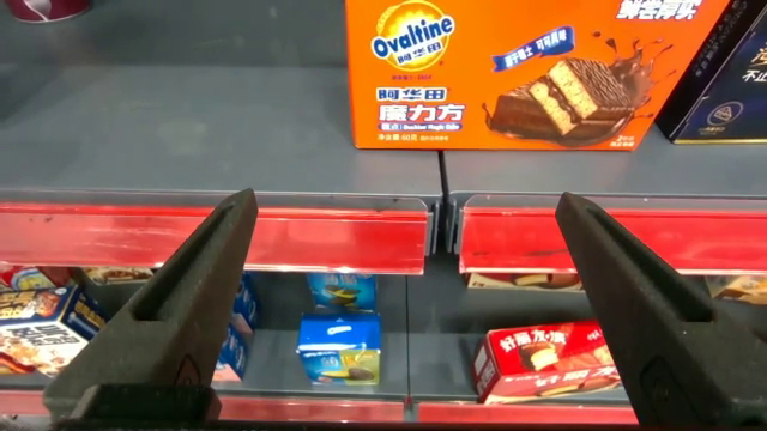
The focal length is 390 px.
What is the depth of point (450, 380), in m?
0.554
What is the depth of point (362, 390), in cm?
54.3
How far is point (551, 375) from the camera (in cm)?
45.7
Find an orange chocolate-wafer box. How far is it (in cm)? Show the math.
Location: (503, 72)
Edges: (349, 75), (681, 75)
Apparent size = 681 - 349 = 332 px
True size: about 17.0 cm
Distance from the camera = focal length * true size / apparent size = 390 * 17.0 / 332 = 20.0 cm
